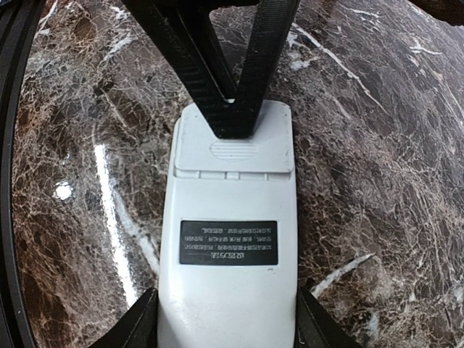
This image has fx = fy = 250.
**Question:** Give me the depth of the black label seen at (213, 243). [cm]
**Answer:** 8.8 cm

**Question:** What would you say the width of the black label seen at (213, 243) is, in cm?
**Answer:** 1.6 cm

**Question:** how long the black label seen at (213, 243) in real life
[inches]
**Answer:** 1.4 in

